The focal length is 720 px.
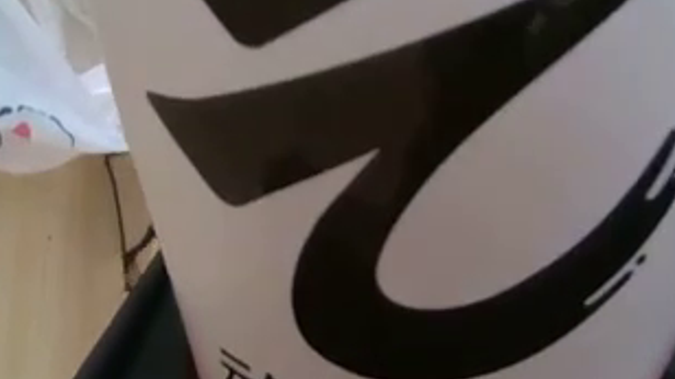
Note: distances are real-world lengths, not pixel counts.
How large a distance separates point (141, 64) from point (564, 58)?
0.112 ft

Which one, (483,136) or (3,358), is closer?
(483,136)

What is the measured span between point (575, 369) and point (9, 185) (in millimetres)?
328

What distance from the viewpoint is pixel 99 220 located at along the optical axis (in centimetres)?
46.8

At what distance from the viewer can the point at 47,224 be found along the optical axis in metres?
0.38

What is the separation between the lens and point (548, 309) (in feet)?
0.21

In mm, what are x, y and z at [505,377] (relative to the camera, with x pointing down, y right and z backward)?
(19, 17, -69)

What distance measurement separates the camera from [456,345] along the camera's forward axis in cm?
6.7

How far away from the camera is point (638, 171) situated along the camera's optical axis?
0.06 m

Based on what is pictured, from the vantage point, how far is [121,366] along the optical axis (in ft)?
0.29

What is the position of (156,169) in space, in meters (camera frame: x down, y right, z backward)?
(-0.002, -0.017, -0.069)

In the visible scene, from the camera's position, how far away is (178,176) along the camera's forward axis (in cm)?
6.7

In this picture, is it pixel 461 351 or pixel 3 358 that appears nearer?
pixel 461 351

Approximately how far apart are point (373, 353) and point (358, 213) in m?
0.02

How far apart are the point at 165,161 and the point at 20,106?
0.766ft

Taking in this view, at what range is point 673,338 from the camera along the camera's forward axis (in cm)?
7.7

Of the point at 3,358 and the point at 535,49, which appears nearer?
the point at 535,49

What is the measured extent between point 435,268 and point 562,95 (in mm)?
18

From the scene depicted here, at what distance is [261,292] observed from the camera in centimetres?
6.9

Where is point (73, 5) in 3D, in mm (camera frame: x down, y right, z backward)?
(-111, -160, -448)

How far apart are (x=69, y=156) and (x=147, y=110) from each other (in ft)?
0.89
